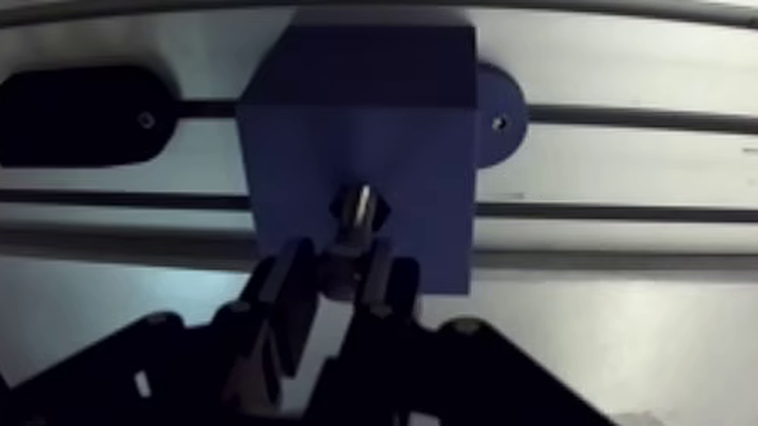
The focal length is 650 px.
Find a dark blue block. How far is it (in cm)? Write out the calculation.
Pixel: (355, 117)
Opposite edges: (245, 160), (475, 160)
Size in the image = 475 - 245 = 230 px
Actual size ≈ 7.3 cm
Distance = focal length × actual size / size in the image = 650 × 7.3 / 230 = 20.6 cm
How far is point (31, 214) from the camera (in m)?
0.300
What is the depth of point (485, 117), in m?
0.257
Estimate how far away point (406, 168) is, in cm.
20.1
